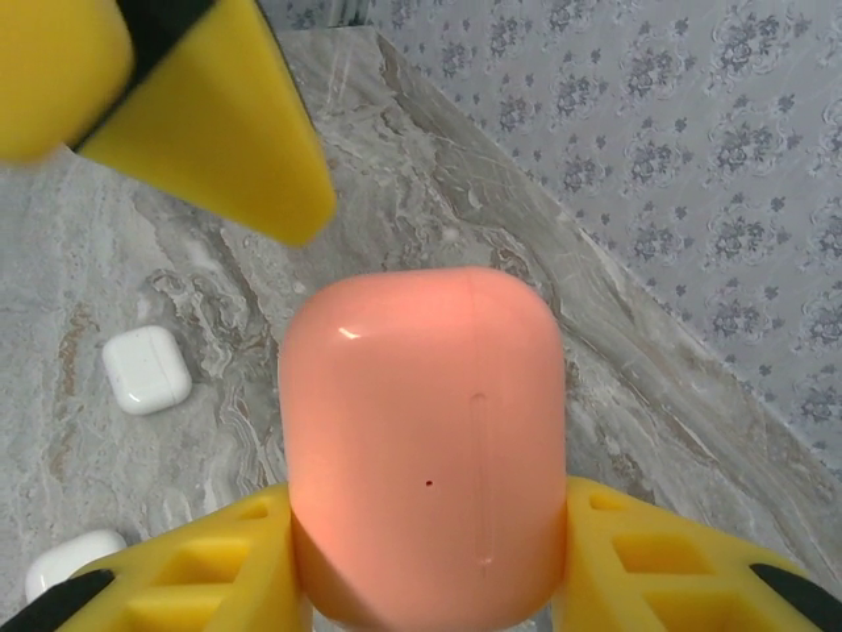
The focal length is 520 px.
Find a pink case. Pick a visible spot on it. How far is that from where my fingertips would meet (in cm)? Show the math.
Where the fingertips would meet: pixel (429, 510), depth ≈ 9.4 cm
Pink case: pixel (422, 378), depth ≈ 7.1 cm
Ahead = object depth − fingertip depth = 7.1 − 9.4 = -2.3 cm
Right of the fingertips ≈ -0.1 cm
Down from the fingertips ≈ -2.7 cm
Straight-line distance = √(ahead² + right² + down²) = √((-2.3)² + (-0.1)² + (-2.7)²) = 3.5 cm
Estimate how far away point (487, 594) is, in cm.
7.4
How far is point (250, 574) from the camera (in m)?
0.06
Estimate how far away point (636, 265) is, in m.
0.59
